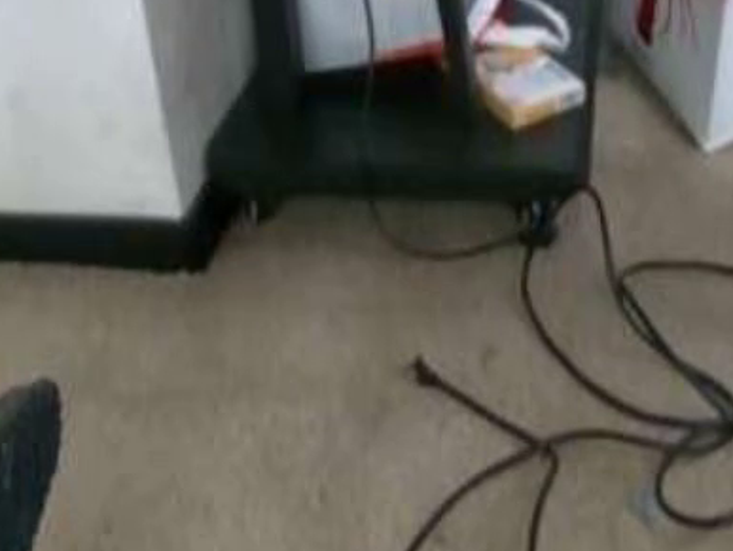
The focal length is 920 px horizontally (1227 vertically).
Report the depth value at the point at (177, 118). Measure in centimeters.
98.1 centimetres
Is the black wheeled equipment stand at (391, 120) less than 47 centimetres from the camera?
no
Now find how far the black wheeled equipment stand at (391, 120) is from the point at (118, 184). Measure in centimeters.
30.5 centimetres
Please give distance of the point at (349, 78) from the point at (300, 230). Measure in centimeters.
15.4 centimetres
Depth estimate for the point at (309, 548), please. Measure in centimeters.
73.1 centimetres
